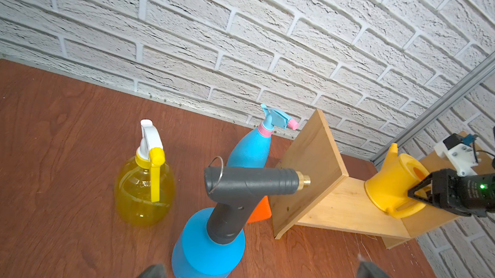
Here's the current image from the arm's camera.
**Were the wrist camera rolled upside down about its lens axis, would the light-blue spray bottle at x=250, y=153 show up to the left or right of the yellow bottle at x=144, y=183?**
left

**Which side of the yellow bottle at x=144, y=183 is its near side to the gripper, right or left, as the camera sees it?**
right

